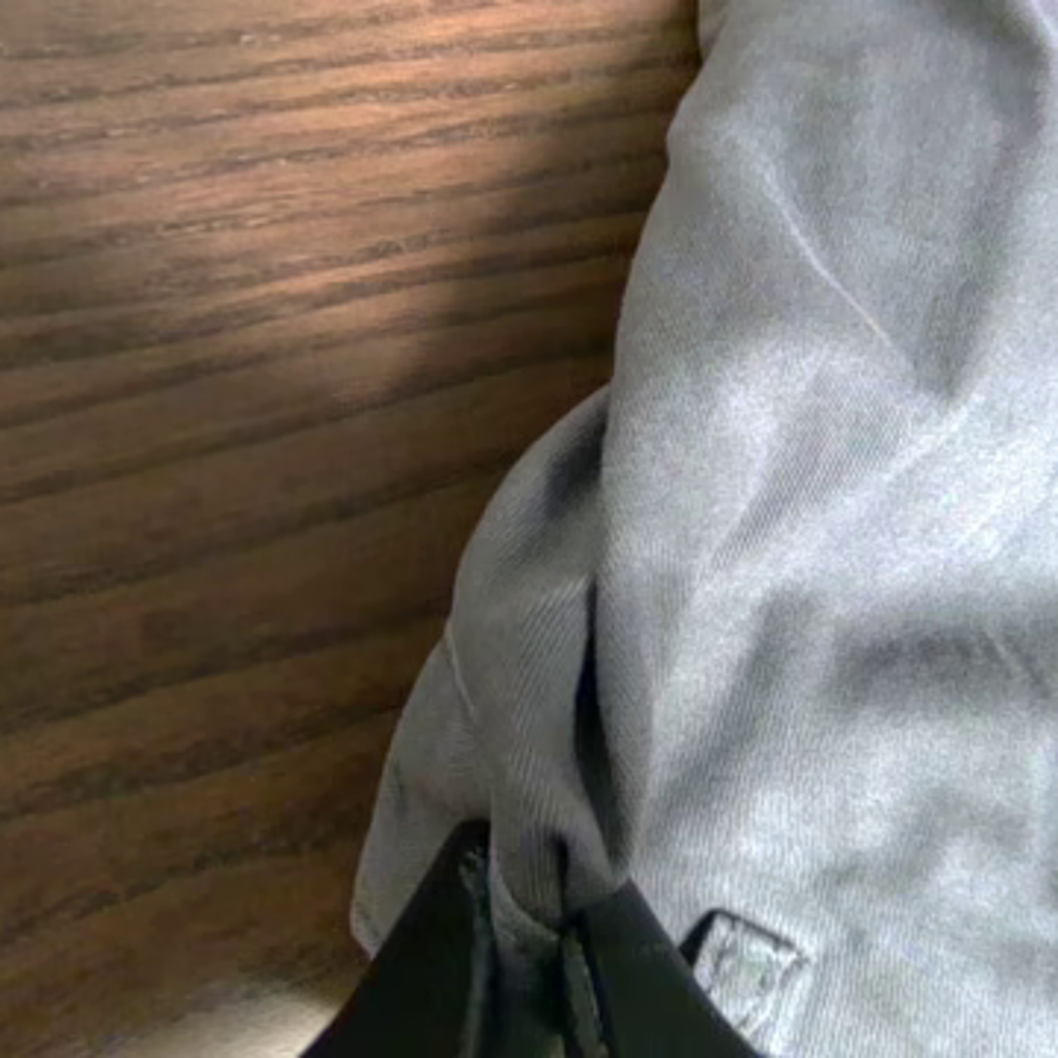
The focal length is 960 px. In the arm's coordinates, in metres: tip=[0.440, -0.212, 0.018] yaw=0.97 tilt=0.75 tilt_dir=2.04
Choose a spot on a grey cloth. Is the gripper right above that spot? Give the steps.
Grey cloth: at (941, 665)
Going straight down, the gripper lands at: (441, 839)
Gap right in the image ~ 0.075 m
Gap up in the image ~ 0.023 m
Image right, in the arm's axes = (cos(yaw), sin(yaw)) = (cos(0.97), sin(0.97)) = (0.565, 0.825)
Image up, in the arm's axes = (-sin(yaw), cos(yaw)) = (-0.825, 0.565)
Move = gap right * image right + gap up * image up = 0.075 * (0.565, 0.825) + 0.023 * (-0.825, 0.565) = (0.023, 0.075) m
Goal = tip + move = (0.440, -0.212) + (0.023, 0.075) = (0.463, -0.137) m
Length of the move = sqrt(0.023**2 + 0.075**2) = 0.078 m
Lined up (within 0.02 m)? 0.078 >= 0.02, so no
